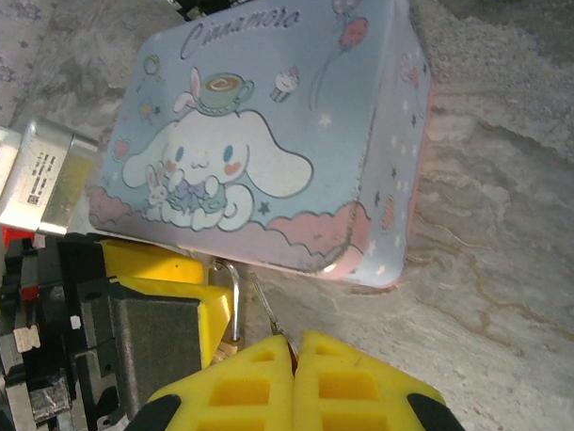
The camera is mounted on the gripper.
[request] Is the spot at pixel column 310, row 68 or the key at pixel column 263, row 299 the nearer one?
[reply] spot at pixel column 310, row 68
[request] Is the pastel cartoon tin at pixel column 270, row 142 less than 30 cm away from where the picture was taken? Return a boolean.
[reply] true
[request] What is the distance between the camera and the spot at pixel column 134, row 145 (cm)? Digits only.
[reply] 21.3
